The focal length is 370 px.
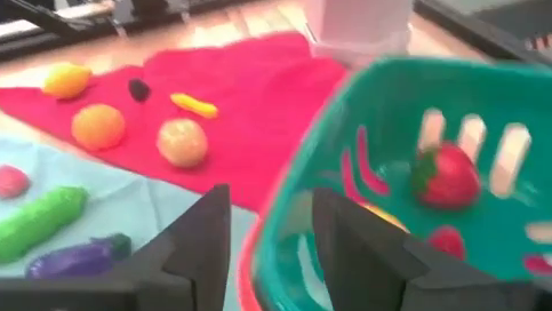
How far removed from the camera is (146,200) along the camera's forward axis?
0.312 m

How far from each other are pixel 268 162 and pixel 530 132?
193 mm

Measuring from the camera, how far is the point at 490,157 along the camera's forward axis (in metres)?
0.287

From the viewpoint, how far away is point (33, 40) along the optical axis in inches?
21.90

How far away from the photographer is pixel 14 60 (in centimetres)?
55.7

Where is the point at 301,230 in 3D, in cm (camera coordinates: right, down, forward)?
(1.3, 4.0, 20.1)

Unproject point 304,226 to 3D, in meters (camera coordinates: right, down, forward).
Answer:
(0.015, 0.039, 0.206)

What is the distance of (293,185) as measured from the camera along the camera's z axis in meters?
0.188

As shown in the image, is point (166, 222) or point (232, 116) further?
point (232, 116)

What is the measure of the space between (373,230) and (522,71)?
237 mm

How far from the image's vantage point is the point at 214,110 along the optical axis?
38.6cm

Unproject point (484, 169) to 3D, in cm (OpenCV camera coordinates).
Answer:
(15.5, 1.0, 29.3)

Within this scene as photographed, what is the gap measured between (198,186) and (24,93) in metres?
0.319

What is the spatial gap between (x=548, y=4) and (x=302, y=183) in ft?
8.852

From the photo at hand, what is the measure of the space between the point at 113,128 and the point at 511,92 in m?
0.339

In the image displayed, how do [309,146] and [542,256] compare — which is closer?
[309,146]

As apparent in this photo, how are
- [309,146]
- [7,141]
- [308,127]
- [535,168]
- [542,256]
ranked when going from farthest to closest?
1. [7,141]
2. [308,127]
3. [535,168]
4. [542,256]
5. [309,146]

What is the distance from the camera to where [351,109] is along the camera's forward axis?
0.250m

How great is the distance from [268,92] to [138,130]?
0.478ft

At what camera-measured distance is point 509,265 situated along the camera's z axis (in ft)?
0.820

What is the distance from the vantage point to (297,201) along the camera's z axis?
0.635 feet

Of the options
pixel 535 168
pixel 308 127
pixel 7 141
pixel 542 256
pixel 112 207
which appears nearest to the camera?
pixel 542 256
